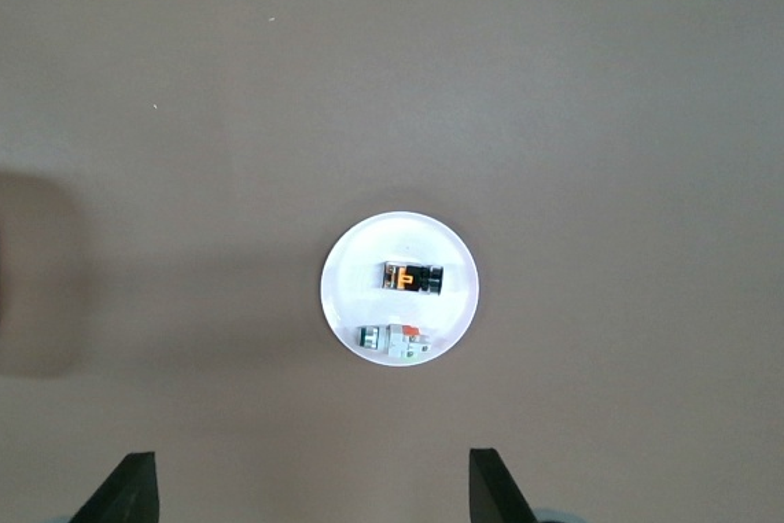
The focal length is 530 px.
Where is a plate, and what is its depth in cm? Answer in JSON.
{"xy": [409, 238], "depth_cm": 62.8}
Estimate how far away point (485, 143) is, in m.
0.610
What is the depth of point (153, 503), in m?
0.151
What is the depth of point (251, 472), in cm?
68.6
